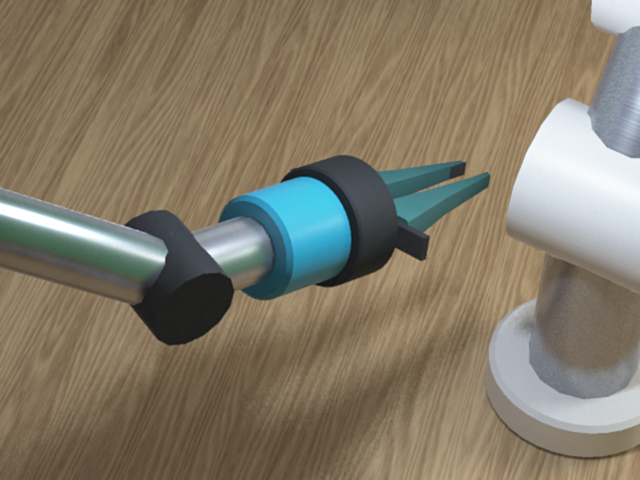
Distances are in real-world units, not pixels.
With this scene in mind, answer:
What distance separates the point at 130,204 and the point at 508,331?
33.3 centimetres

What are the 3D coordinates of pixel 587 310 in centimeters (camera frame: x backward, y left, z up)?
(-154.9, -18.7, -4.9)

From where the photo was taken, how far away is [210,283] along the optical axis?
1292 millimetres

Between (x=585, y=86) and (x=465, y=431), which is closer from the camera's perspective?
(x=465, y=431)

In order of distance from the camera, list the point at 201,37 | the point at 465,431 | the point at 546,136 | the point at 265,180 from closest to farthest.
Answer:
the point at 546,136 → the point at 465,431 → the point at 265,180 → the point at 201,37

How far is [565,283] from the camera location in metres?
1.545

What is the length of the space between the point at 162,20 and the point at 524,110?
1.076ft

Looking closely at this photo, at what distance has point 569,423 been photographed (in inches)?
62.87

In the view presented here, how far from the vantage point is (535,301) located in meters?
1.679

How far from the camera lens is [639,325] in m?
1.575

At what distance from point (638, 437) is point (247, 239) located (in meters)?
0.420

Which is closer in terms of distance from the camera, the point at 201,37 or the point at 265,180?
the point at 265,180

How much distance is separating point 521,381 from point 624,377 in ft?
0.246

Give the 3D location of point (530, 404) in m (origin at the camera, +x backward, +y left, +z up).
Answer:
(-1.607, -0.153, -0.119)

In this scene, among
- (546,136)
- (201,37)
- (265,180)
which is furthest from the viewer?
(201,37)

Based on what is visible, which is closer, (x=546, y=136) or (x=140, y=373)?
(x=546, y=136)

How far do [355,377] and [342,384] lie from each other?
12 millimetres

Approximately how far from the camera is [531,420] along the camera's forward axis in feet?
5.273

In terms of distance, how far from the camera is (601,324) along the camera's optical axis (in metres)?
1.556

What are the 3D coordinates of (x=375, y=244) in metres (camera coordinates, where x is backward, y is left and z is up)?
(-1.390, -0.035, -0.003)

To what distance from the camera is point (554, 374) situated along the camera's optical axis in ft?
5.278

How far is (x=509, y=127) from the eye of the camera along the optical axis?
1867mm

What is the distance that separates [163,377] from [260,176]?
23.0 centimetres
